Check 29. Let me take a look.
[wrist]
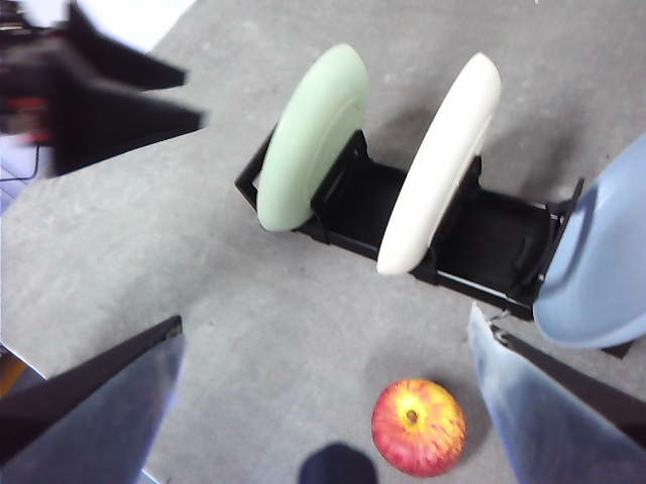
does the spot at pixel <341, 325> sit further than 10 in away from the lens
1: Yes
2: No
1
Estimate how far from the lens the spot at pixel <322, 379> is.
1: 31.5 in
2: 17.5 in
2
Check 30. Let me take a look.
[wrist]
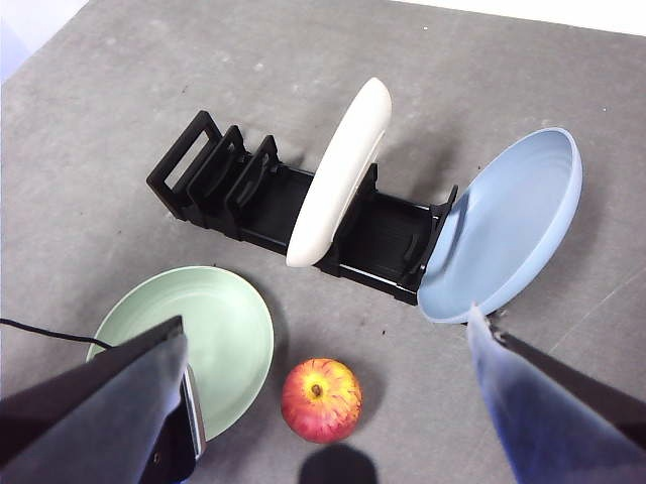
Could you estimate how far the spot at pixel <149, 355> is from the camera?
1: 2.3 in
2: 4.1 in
2
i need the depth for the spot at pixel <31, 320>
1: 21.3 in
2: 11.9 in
1
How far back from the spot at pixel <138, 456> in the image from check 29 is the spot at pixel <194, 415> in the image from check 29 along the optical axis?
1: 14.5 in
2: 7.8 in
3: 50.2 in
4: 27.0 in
1
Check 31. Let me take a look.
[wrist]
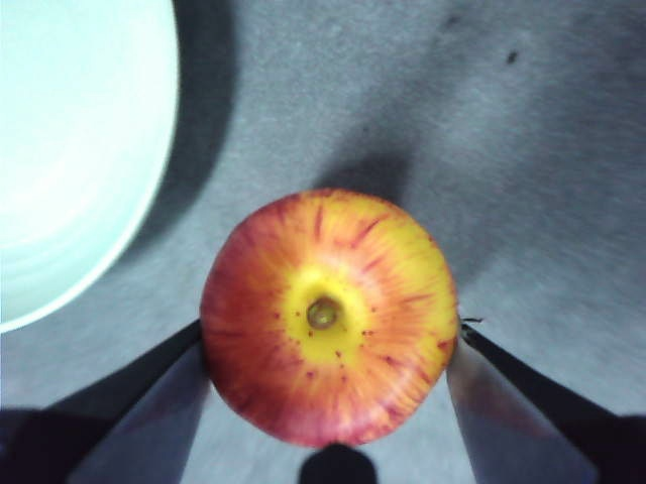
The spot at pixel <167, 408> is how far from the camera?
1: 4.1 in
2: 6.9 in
1
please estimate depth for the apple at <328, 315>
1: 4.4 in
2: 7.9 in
1
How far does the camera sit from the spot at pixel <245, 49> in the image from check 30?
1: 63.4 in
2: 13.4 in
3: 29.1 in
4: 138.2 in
3
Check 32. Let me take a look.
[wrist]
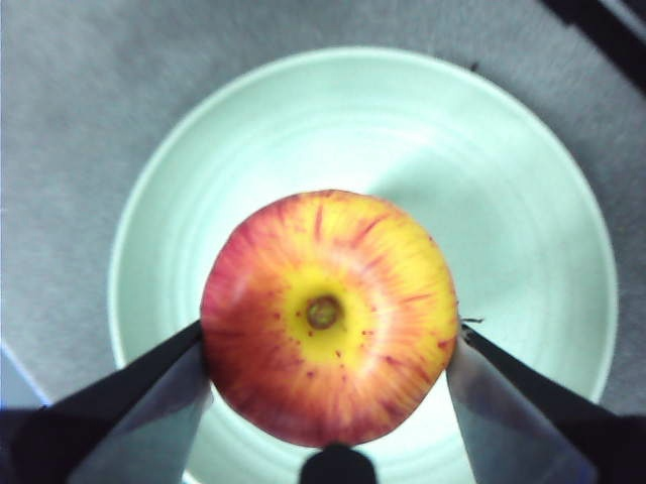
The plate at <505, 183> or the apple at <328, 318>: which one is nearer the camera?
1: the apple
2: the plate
1
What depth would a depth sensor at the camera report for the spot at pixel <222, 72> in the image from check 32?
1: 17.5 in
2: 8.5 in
2
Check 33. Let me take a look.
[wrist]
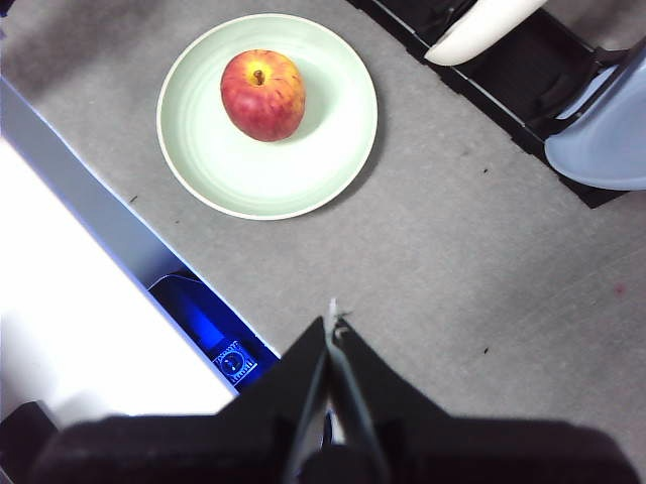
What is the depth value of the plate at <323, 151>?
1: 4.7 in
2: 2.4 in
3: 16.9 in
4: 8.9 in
3
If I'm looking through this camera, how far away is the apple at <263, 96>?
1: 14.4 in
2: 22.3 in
1
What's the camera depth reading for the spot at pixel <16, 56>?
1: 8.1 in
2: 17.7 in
2
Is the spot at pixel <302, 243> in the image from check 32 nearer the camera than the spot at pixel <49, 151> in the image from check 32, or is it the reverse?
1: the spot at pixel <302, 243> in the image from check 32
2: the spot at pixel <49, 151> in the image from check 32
1
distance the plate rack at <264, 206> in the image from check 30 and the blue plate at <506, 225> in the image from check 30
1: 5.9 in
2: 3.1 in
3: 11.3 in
3
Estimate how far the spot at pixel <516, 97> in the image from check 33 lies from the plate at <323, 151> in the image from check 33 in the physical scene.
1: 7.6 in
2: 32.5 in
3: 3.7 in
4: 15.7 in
1
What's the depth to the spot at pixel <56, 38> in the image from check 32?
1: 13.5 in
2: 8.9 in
2
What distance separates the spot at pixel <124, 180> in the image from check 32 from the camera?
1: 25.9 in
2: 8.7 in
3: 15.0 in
2
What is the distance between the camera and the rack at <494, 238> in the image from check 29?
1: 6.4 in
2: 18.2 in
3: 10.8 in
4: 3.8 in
2
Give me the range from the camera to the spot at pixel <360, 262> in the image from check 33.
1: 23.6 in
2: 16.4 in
2
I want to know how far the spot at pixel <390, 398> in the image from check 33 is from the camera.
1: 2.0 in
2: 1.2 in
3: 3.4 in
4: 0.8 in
3
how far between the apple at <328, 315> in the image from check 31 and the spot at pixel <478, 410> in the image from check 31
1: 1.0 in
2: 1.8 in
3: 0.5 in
2
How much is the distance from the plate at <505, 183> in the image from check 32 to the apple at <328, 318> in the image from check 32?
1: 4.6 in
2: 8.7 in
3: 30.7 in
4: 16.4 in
1
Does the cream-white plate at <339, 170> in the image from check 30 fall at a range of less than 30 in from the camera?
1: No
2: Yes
2
